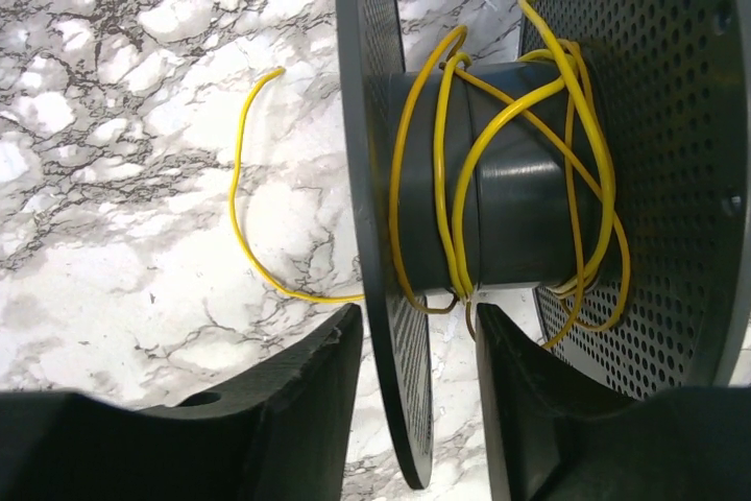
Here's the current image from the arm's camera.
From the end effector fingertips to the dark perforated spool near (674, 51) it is 10.0 centimeters.
